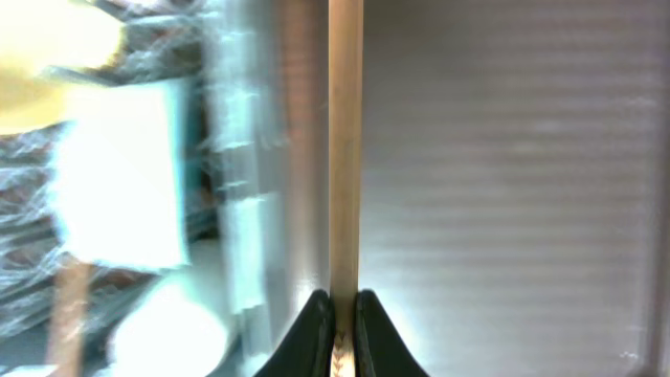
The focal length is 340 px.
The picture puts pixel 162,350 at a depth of 20.0 cm.
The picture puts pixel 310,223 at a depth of 28.9 cm.
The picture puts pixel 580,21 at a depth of 26.8 cm.
